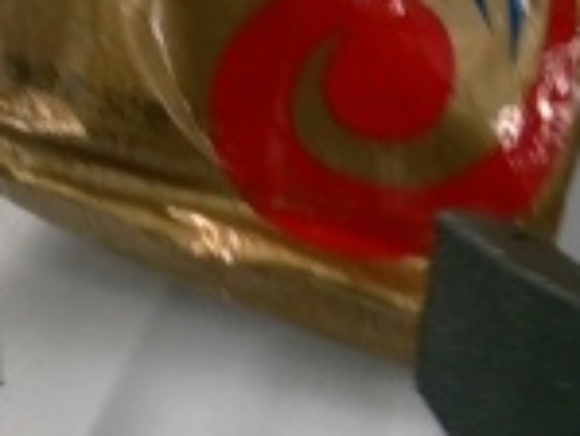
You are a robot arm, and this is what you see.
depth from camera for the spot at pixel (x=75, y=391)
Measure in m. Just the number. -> 0.130
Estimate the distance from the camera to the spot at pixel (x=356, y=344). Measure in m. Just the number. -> 0.128
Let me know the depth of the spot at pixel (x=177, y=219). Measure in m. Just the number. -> 0.121
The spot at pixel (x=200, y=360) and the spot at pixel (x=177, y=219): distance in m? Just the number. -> 0.027
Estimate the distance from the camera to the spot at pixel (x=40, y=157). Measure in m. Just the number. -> 0.122
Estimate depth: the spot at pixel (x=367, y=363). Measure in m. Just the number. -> 0.136
